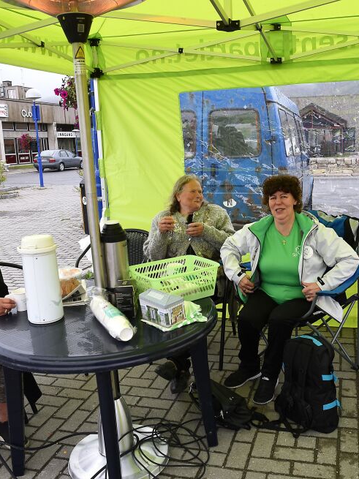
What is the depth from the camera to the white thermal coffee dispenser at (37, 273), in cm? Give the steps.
Edge pixels: (35, 234), (45, 324)
Physical span parallel to the image plane ~ 34.9 cm
Span in the image = sqrt((45 - 35)**2 + (324 - 234)**2) = 91 px
Focal length ~ 480 px
Distance from the camera = focal length * physical span / span in the image = 480 * 34.9 / 91 = 184.1 cm
